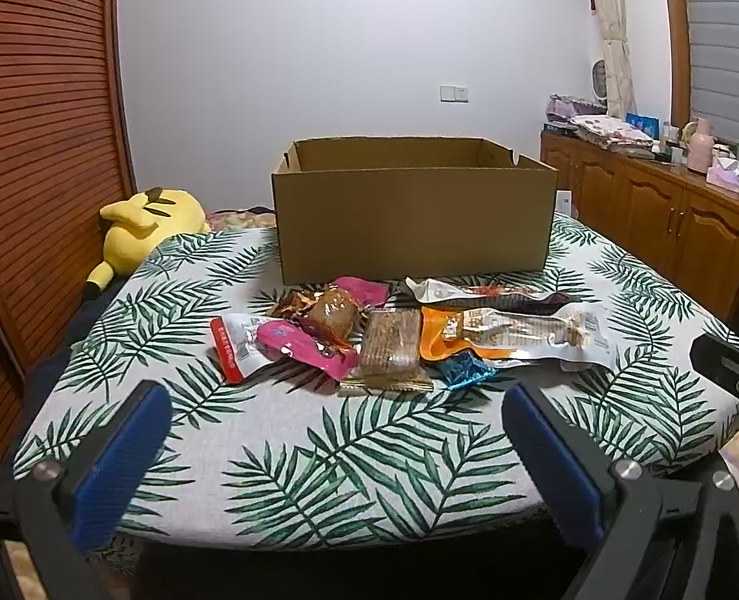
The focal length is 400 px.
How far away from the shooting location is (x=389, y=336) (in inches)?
12.20

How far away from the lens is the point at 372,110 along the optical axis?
2.005 metres

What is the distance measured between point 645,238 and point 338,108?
1688 millimetres

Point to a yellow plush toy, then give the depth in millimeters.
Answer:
[145, 229], 903 millimeters

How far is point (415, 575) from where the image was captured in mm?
193

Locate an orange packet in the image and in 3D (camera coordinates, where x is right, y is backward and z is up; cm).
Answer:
(449,333), at (6.3, -30.8, -2.7)

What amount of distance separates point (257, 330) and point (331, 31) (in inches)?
79.75

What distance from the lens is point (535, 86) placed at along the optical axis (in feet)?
6.620

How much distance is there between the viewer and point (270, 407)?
27.0 cm

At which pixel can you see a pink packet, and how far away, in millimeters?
[307,346], 296 millimeters

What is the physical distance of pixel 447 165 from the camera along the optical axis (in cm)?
60.3

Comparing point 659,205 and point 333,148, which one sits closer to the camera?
point 333,148

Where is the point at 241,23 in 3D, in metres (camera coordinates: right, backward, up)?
(-0.654, -1.638, 1.448)

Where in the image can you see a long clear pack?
(534, 330)

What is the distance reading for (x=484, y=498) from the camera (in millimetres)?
204

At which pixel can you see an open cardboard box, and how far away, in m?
(417, 216), 0.401 m

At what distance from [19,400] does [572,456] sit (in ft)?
2.931

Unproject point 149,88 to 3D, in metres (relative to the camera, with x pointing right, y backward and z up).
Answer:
(-1.207, -1.722, 1.158)

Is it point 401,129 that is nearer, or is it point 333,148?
point 333,148

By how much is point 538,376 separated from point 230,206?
2.174 metres

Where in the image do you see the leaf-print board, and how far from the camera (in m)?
(342, 460), 0.231 m

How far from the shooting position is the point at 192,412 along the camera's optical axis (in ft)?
0.851

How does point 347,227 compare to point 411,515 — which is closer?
point 411,515
